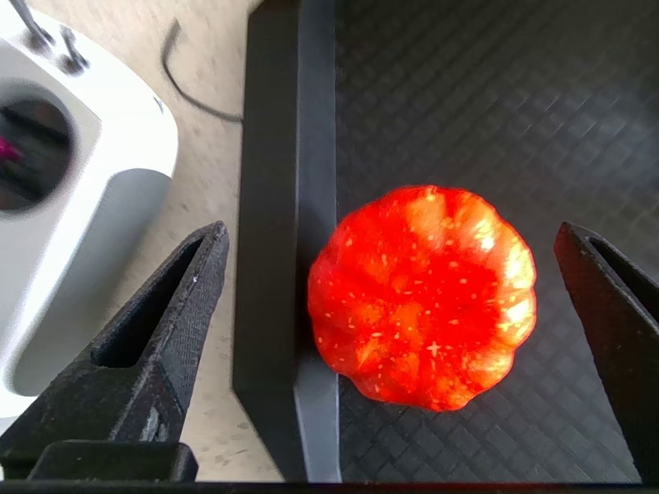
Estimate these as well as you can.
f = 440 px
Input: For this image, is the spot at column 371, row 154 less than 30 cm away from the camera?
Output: Yep
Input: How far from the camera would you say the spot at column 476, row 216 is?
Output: Approximately 14.5 cm
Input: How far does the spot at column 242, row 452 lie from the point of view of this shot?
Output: Approximately 21.2 cm
